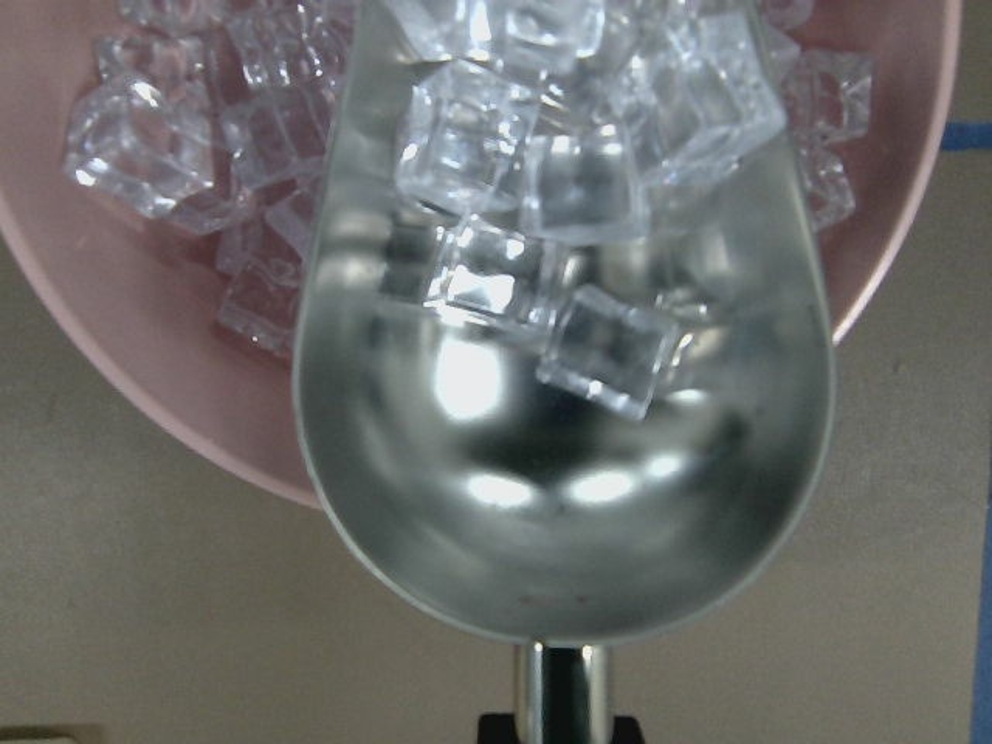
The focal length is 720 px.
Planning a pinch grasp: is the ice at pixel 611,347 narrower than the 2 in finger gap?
Yes
